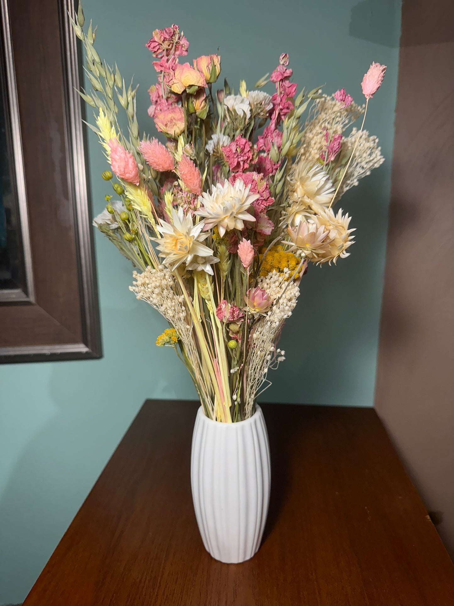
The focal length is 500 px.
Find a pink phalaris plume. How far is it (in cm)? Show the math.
Pixel: (123, 163)
Endpoints: (110, 139), (135, 185)
Size in the image = √((135 - 110)² + (185 - 139)²) = 52 px
Actual size ≈ 4.2 cm
Distance = focal length × actual size / size in the image = 500 × 4.2 / 52 = 40.4 cm
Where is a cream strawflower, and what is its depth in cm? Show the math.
Pixel: (184, 243)
Endpoints: (163, 222), (211, 274)
Size in the image = √((211 - 163)² + (274 - 222)²) = 71 px
Actual size ≈ 5.7 cm
Distance = focal length × actual size / size in the image = 500 × 5.7 / 71 = 40.1 cm
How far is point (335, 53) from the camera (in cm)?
70.0
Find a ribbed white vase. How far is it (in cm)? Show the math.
Pixel: (231, 485)
Endpoints: (229, 423), (232, 562)
Size in the image = √((232 - 229)² + (562 - 423)²) = 139 px
Actual size ≈ 13.3 cm
Distance = focal length × actual size / size in the image = 500 × 13.3 / 139 = 47.8 cm
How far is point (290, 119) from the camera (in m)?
0.450
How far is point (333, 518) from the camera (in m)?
0.544
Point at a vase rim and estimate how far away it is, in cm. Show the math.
Pixel: (229, 424)
Endpoints: (197, 413), (261, 411)
Size in the image = √((261 - 197)² + (413 - 411)²) = 64 px
Actual size ≈ 6.5 cm
Distance = focal length × actual size / size in the image = 500 × 6.5 / 64 = 50.8 cm
